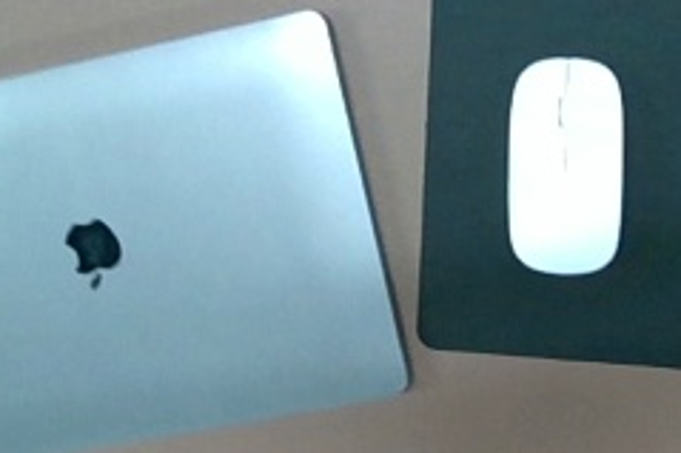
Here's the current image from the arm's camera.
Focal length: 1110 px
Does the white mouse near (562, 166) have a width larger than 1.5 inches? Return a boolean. True
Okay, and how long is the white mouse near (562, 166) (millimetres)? 115 millimetres.
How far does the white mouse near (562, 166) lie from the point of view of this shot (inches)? 22.9 inches.
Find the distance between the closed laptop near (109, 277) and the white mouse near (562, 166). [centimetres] 25.3 centimetres.
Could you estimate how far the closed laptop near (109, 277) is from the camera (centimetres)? 59.9 centimetres.
